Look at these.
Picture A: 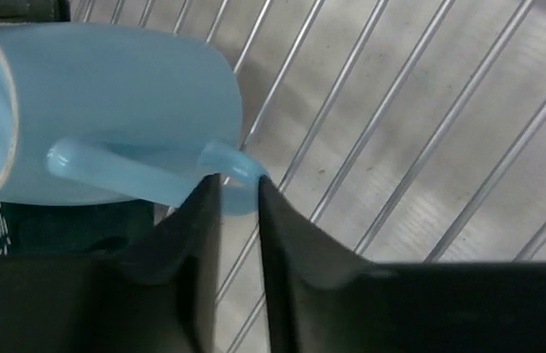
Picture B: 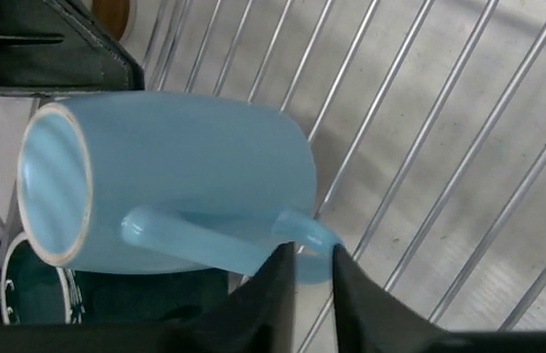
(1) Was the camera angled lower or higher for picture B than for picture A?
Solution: higher
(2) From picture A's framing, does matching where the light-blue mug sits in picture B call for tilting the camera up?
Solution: yes
